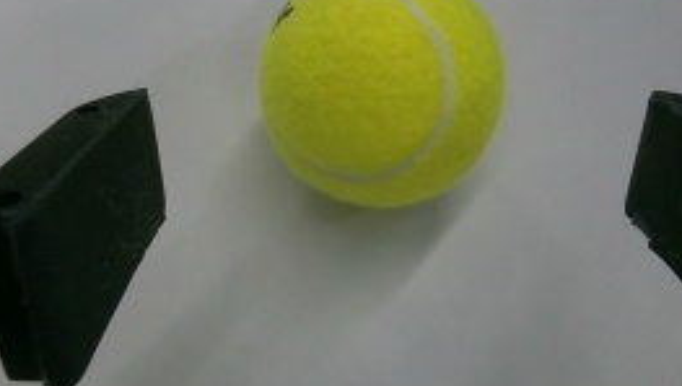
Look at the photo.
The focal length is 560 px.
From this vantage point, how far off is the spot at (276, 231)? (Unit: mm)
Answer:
165 mm
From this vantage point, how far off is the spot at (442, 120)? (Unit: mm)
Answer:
129 mm
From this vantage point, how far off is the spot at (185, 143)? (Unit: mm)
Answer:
172 mm
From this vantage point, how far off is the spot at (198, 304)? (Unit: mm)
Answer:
153 mm
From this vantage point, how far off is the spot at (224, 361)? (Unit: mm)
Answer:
148 mm
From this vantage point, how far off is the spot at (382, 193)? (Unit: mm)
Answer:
143 mm
